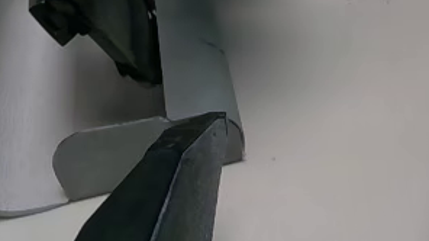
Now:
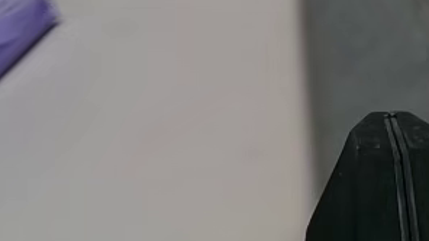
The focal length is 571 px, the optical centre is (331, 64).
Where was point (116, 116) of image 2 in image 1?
out of view
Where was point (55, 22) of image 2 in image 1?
out of view
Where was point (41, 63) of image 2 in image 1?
out of view
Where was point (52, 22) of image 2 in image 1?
out of view
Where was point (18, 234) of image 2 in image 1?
out of view
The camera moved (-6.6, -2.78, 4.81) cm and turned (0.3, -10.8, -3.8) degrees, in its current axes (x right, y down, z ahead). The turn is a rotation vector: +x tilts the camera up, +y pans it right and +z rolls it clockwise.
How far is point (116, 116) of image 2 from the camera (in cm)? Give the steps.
In image 1: out of view, so can't triangulate
Depth ≈ 21.0 cm
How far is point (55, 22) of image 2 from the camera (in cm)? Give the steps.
In image 1: out of view, so can't triangulate
Depth ≈ 26.2 cm
